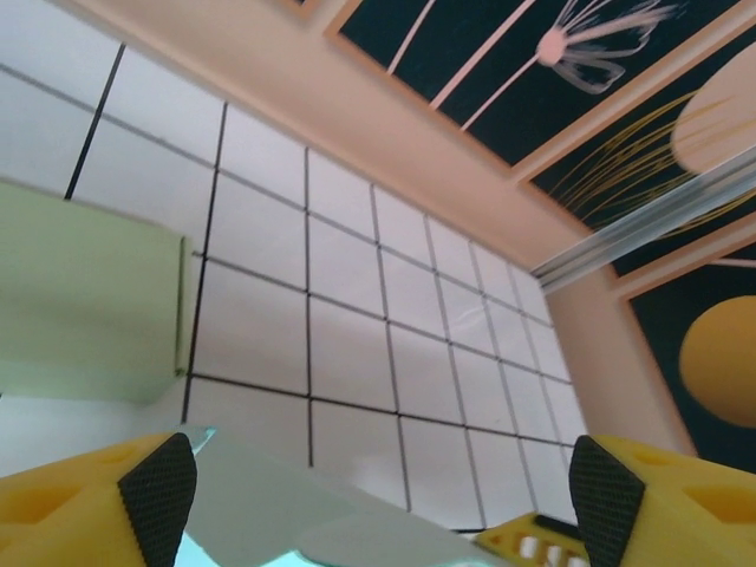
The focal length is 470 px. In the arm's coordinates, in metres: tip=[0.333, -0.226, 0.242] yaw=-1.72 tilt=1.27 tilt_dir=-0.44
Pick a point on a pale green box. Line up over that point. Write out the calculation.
Pale green box: at (96, 298)
Spot straight below the gripper: below the picture
Offset right in the picture ≈ -0.041 m
Offset up in the picture ≈ 0.127 m
Picture right, in the arm's axes = (cos(yaw), sin(yaw)) = (cos(-1.72), sin(-1.72)) = (-0.149, -0.989)
Picture up, in the arm's axes = (-sin(yaw), cos(yaw)) = (0.989, -0.149)
Move = offset right × picture right + offset up × picture up = -0.041 × (-0.149, -0.989) + 0.127 × (0.989, -0.149) = (0.132, 0.022) m
Goal = tip + move = (0.333, -0.226) + (0.132, 0.022) = (0.465, -0.204) m
Distance to move = √(0.132² + 0.022²) = 0.134 m
Already lined up (within 0.02 m)? 0.134 ≥ 0.02, so no
